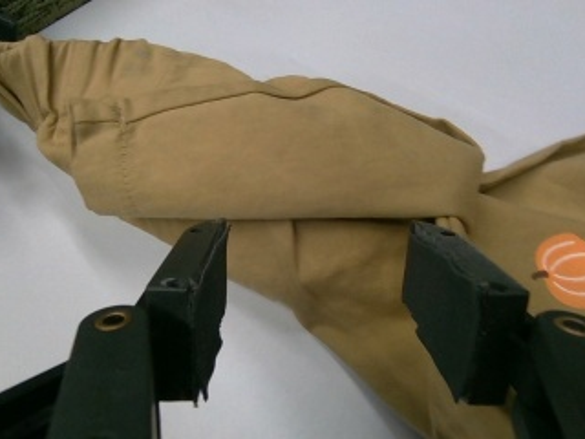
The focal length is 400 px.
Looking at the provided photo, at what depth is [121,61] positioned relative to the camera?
0.585 ft

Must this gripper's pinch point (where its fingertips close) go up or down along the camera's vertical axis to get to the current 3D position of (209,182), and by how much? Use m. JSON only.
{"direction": "up", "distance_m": 0.020}

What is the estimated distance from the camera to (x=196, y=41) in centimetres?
28.6

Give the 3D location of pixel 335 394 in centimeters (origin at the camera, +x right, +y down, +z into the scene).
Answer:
(1.6, 6.5, 14.8)

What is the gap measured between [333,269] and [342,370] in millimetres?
41

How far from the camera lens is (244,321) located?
16.9 cm

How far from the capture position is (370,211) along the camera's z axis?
0.448 feet

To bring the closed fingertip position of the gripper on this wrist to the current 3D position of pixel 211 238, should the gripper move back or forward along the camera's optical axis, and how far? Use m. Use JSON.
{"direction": "back", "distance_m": 0.022}

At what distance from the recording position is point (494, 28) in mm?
248

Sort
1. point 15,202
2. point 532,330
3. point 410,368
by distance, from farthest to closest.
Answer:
point 15,202 → point 410,368 → point 532,330

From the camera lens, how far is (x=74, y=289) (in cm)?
18.9

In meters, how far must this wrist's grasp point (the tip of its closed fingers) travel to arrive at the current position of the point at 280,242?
0.04

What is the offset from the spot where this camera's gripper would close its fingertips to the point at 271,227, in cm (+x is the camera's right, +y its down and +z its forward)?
(-1.3, -0.3, 3.6)

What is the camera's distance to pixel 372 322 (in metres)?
0.15

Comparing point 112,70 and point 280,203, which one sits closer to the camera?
point 280,203

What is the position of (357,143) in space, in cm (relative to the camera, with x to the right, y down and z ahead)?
(2.3, -2.7, 14.4)

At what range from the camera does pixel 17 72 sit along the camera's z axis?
18.2 cm

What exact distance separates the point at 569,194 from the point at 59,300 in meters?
0.23

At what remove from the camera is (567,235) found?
151 mm

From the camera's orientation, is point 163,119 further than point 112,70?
No

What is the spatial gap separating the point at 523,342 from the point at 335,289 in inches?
3.12

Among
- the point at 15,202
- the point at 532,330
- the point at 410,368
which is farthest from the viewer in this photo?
the point at 15,202

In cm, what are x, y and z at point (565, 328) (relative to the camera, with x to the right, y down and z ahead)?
(4.4, 1.8, 6.6)

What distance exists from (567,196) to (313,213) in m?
0.10

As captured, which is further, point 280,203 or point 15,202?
point 15,202

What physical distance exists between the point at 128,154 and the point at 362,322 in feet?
0.35

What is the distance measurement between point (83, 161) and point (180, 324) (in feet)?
0.35
